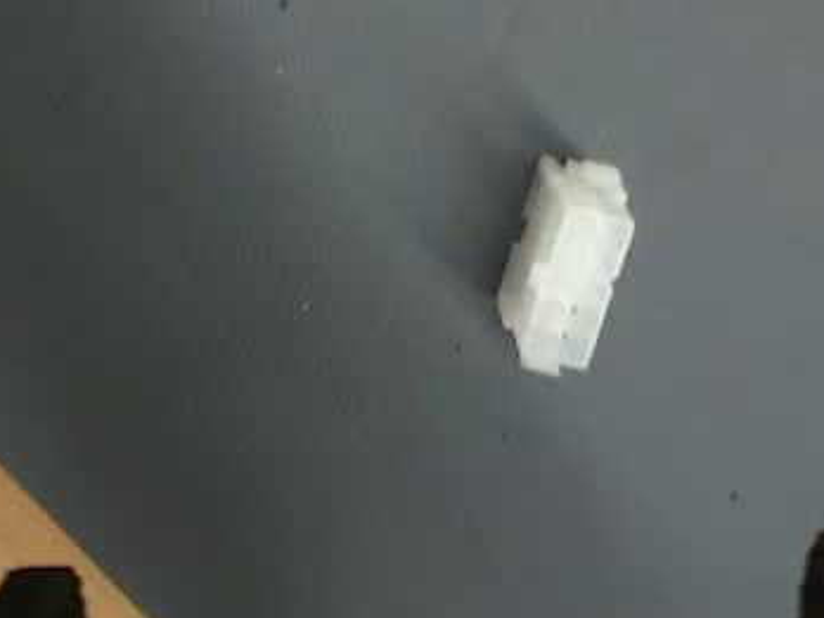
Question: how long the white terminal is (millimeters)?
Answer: 30

